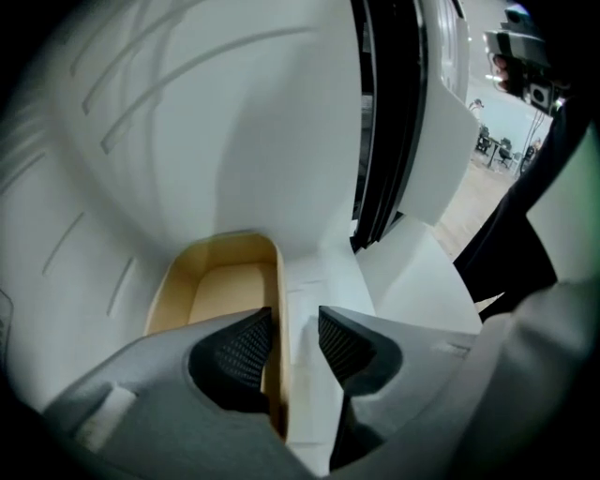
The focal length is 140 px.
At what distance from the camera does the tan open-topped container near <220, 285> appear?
13.4 cm

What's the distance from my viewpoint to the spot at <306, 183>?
10.2 cm

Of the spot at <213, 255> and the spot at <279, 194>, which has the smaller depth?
the spot at <279, 194>

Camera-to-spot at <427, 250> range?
19.4 cm

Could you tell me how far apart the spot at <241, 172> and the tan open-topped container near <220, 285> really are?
11.4 cm

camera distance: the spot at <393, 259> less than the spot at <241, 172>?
no

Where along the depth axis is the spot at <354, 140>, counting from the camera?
8.0 cm

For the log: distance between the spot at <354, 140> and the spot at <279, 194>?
6.7 cm

